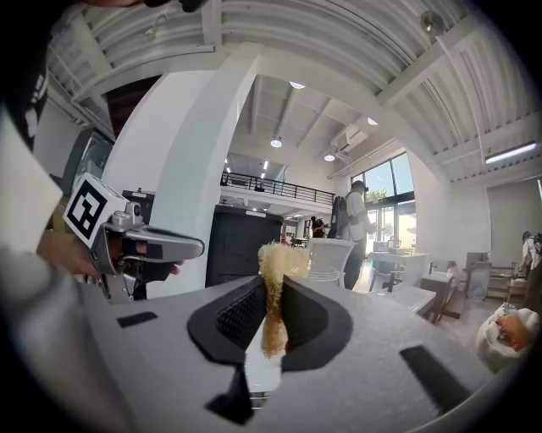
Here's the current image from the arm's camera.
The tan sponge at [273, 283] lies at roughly 91 millimeters from the camera.
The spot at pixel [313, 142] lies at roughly 5874 millimeters from the camera.
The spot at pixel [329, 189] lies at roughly 6994 millimeters from the camera.
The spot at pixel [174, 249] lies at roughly 130 millimeters from the camera.
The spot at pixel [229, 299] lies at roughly 61 millimeters from the camera.
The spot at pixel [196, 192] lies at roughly 449 millimeters from the camera.
